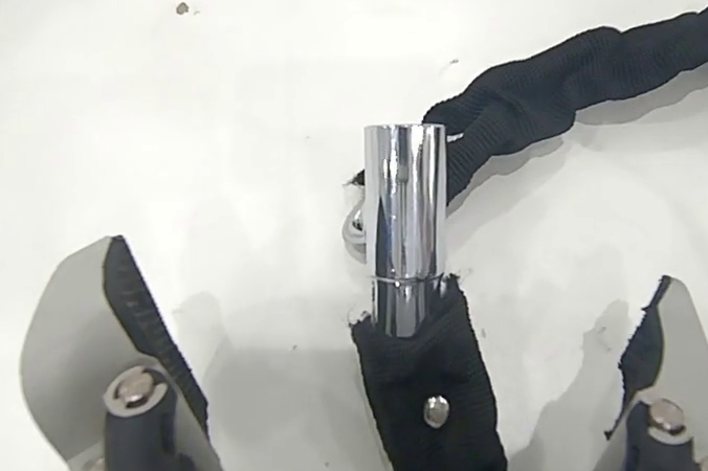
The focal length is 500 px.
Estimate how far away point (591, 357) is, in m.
0.134
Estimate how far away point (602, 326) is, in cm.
13.6
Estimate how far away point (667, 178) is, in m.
0.148
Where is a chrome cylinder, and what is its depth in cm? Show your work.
Location: (404, 212)
Edges: (404, 124), (404, 337)
Size in pixels = 337 - 124 = 213 px
True size: about 4.8 cm
Depth = focal length * true size / size in pixels = 500 * 4.8 / 213 = 11.3 cm
